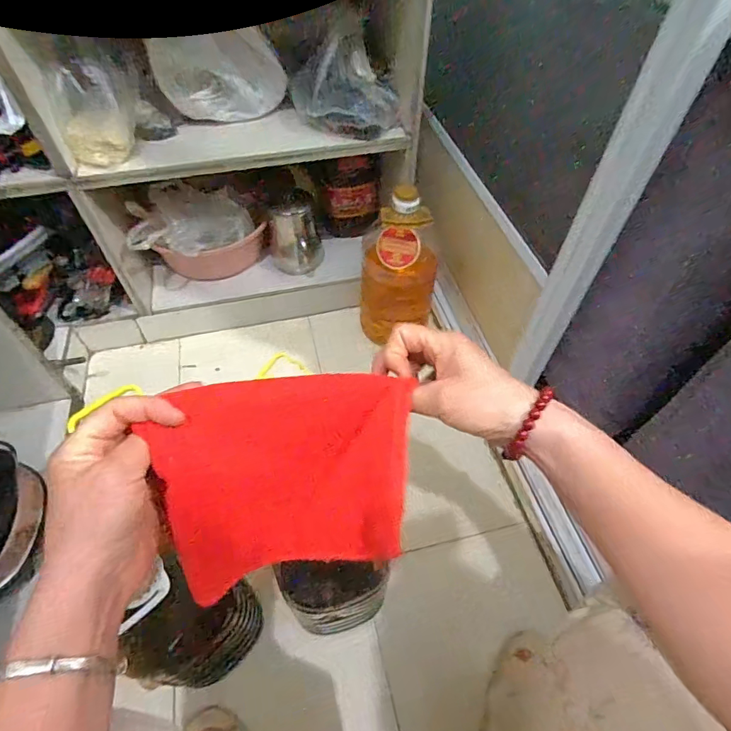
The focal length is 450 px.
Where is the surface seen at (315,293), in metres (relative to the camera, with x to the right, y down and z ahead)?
(-0.123, -0.175, 1.094)

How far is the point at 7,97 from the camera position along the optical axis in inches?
24.30

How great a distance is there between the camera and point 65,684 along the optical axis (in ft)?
0.71

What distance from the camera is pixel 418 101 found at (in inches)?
30.07

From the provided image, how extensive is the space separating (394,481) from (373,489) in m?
0.02

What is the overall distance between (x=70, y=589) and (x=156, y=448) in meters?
0.08

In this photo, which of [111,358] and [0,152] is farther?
[111,358]

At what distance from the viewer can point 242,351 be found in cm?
103.5

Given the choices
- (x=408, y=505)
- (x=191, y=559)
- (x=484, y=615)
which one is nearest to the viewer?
(x=191, y=559)

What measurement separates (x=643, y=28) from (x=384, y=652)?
33.19 inches

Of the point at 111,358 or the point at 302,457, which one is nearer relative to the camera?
the point at 302,457

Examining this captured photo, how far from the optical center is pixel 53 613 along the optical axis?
0.22 m

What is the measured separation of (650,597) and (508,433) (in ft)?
0.42

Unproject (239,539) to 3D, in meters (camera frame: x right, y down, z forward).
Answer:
(-0.087, 0.120, 0.309)

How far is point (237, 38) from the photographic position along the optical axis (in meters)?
0.72

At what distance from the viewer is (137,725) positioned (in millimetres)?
272

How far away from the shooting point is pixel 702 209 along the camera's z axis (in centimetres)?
46.1

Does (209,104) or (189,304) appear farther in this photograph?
(189,304)

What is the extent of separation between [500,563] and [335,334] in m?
0.59

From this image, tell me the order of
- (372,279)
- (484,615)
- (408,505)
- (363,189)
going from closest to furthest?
(484,615) < (408,505) < (372,279) < (363,189)

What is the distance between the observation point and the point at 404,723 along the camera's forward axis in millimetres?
619

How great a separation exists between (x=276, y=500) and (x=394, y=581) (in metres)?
0.48

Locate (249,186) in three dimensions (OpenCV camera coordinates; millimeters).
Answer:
(-244, -377, 943)
